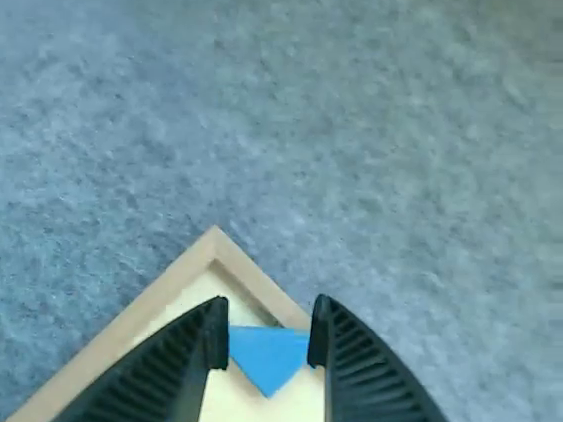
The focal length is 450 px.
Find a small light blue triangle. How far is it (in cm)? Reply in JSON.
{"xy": [268, 358], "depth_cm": 16.4}
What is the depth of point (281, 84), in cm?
21.3
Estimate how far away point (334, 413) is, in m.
0.084
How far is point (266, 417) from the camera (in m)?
0.167
